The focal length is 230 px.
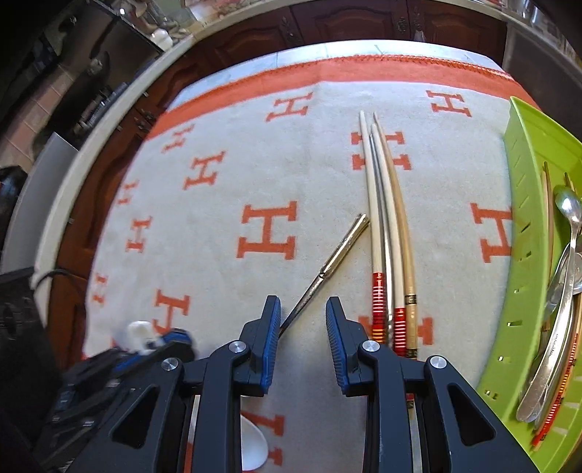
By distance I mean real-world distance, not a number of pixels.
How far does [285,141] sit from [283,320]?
15.4 cm

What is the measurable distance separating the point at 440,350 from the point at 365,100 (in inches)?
8.89

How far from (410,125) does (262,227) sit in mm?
158

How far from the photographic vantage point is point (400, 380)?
0.055m

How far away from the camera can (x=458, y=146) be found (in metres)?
0.140

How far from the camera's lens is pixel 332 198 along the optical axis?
15.7cm

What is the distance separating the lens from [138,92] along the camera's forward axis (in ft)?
1.242

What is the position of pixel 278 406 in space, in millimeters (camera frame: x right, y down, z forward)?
(-10, 107, 112)

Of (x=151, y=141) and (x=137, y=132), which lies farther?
(x=137, y=132)

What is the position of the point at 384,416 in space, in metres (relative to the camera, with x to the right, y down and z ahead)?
(0.025, 0.049, 0.042)

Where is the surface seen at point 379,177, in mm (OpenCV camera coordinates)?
(63, -44, 150)

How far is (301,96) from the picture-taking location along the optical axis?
22.2 centimetres

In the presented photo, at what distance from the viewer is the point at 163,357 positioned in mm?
86

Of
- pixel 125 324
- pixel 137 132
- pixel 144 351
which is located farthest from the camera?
pixel 137 132

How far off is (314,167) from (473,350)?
174 millimetres

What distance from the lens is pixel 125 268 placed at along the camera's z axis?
211 millimetres

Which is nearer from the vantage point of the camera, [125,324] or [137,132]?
[125,324]

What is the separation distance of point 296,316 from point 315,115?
0.183 m

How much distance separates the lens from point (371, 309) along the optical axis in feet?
0.393

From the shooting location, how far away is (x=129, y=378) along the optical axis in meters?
0.069

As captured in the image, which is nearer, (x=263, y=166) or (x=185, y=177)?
(x=263, y=166)

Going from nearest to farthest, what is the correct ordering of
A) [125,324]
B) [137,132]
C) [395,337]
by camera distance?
[395,337]
[125,324]
[137,132]

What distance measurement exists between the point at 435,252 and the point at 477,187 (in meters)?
0.069
